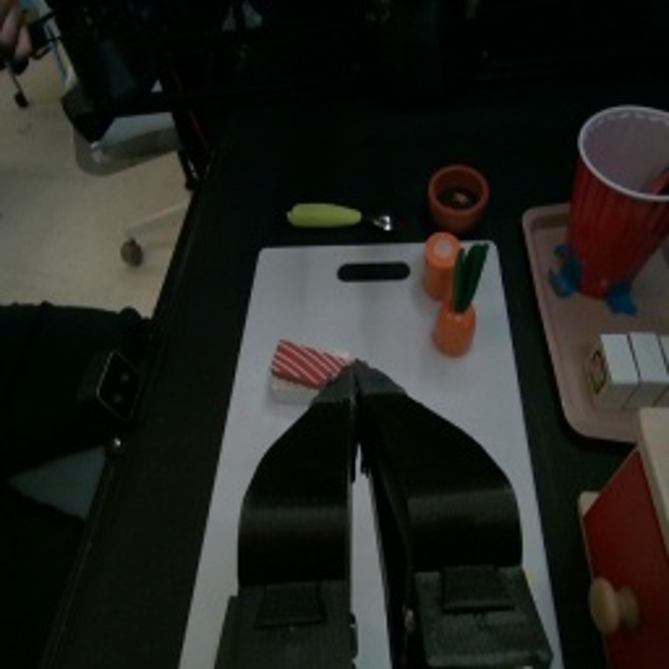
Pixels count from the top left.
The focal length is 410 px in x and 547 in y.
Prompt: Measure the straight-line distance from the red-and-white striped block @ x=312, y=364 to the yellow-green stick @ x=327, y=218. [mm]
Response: roughly 177 millimeters

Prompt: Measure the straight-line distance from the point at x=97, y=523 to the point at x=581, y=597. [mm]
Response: roughly 393 millimeters

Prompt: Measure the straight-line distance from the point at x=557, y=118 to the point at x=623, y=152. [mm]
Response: roughly 193 millimeters

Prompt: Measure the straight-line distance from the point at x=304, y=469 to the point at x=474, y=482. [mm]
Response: roughly 32 millimeters

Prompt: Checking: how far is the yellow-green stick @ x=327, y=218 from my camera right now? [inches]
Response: Looks like 19.7 inches.

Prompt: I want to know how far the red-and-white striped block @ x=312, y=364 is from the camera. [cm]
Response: Close to 37.5 centimeters.

